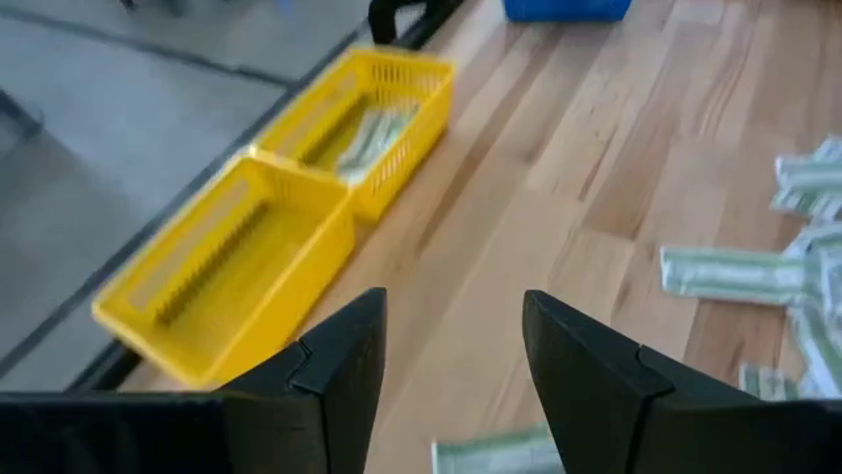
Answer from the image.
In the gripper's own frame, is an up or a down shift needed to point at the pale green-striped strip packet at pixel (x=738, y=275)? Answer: down
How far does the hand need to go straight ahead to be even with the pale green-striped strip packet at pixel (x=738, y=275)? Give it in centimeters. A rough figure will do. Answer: 14 centimeters
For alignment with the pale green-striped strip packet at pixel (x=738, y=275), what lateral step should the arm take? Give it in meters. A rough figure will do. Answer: right 0.18 meters
